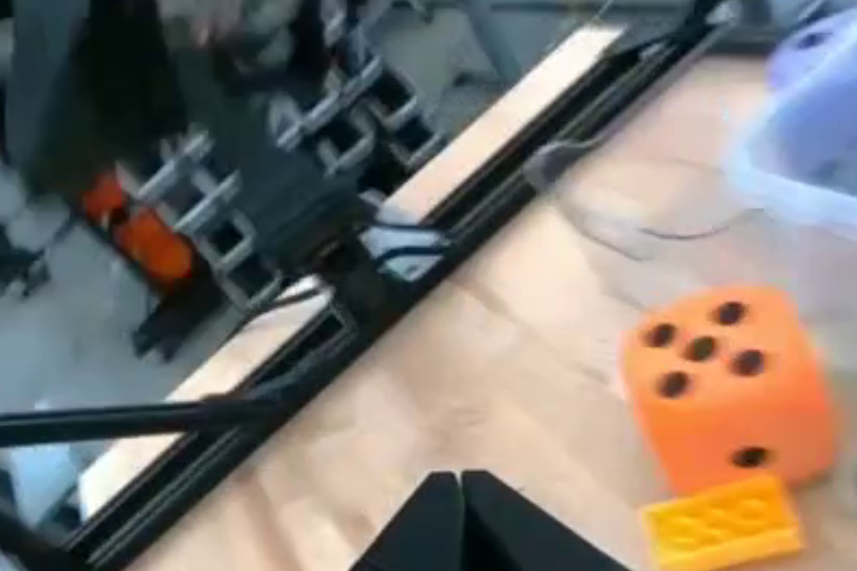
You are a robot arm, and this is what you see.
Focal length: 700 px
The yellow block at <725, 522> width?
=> Looks like 3.8 centimeters.
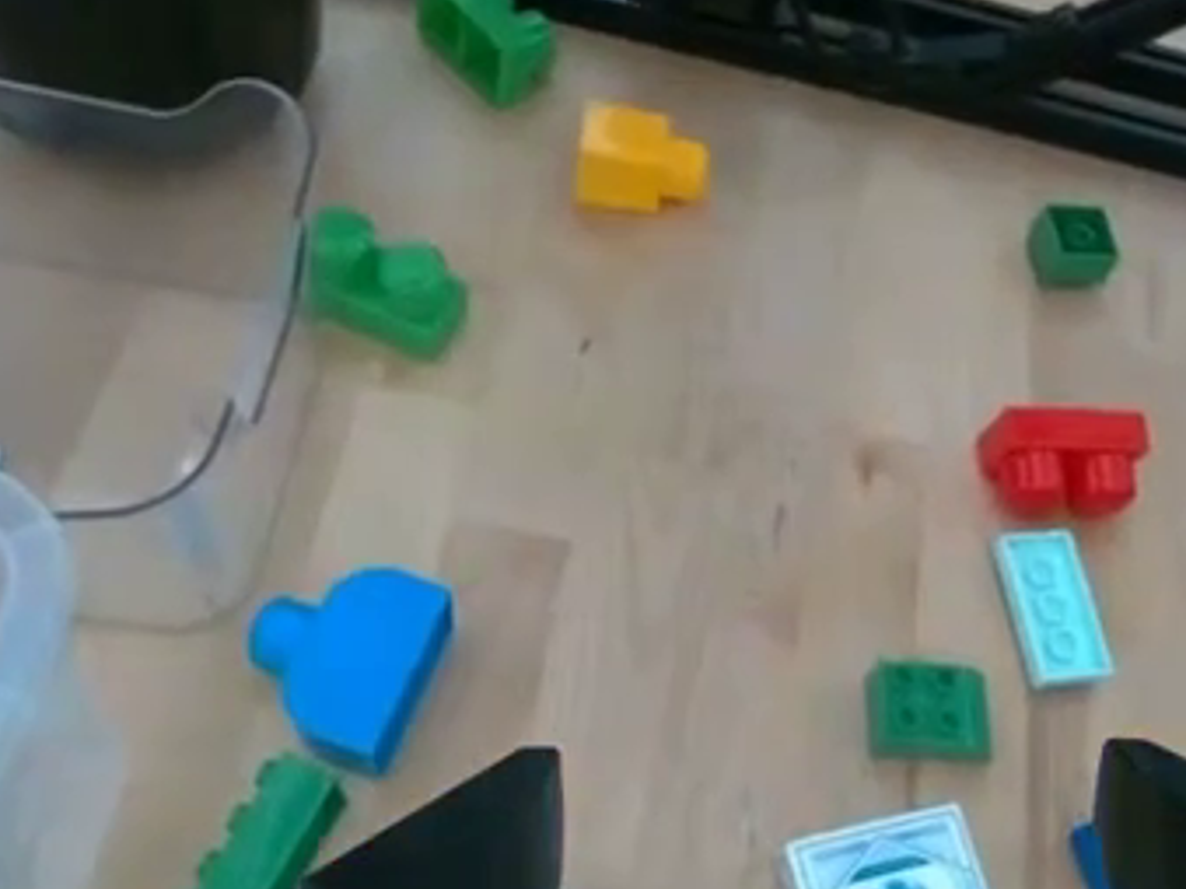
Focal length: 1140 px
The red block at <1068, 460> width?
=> Looks like 4.7 centimeters.
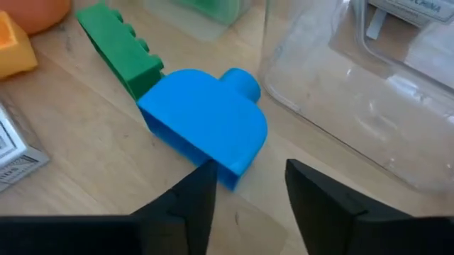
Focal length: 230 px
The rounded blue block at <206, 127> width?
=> Looks like 6.3 centimeters.
